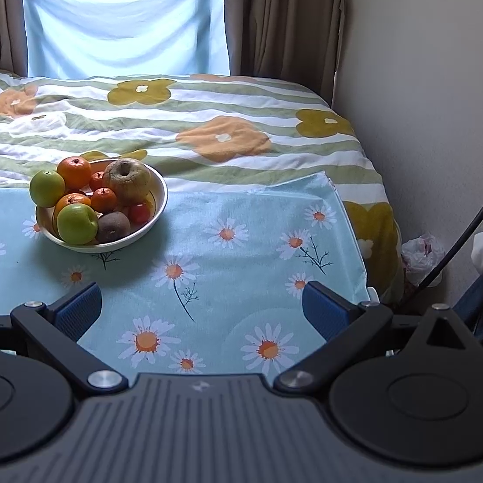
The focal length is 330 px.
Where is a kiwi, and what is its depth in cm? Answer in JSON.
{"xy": [113, 225], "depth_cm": 40.5}
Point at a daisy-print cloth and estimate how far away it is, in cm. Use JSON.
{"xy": [206, 293], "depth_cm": 38.6}
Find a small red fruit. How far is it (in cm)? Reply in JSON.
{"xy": [140, 213], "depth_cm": 45.0}
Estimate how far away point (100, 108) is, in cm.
115.1
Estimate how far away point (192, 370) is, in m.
0.312
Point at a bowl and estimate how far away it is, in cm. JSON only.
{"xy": [157, 188], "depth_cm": 49.2}
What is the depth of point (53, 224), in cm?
44.5
